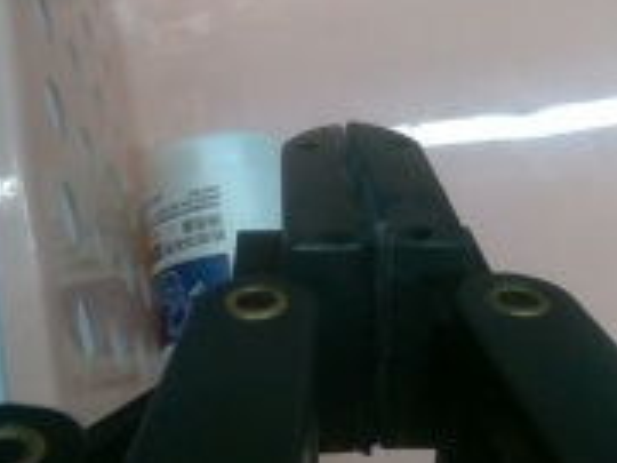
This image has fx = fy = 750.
which nearer the spot at (474,152) or the bottle @ (200,210):
The bottle @ (200,210).
distance between the spot at (121,234) and the bottle @ (200,210):
1.5 centimetres.
the spot at (121,234) z-depth:
13.0 centimetres.
camera-nearest of the spot at (539,238) and the spot at (183,348):
The spot at (183,348).
the spot at (546,180) farther than the spot at (491,320) by:
9.8 centimetres.
the spot at (145,15) z-depth:
18.0 centimetres.
